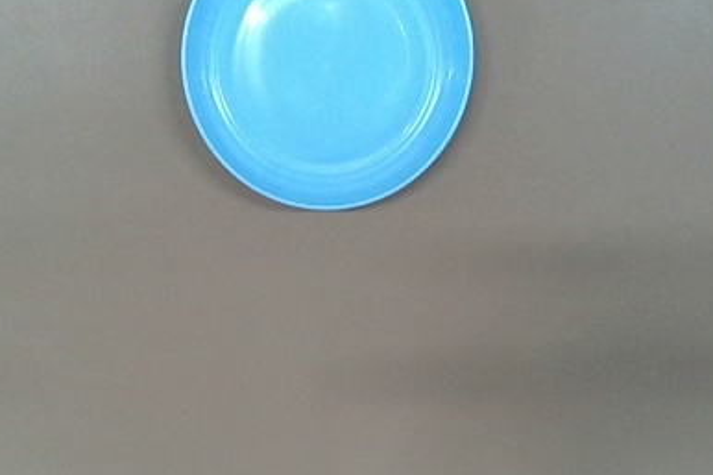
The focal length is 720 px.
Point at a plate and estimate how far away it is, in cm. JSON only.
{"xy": [326, 47], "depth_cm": 50.1}
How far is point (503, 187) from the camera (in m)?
0.534
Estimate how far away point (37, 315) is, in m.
0.571
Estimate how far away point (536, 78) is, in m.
0.511
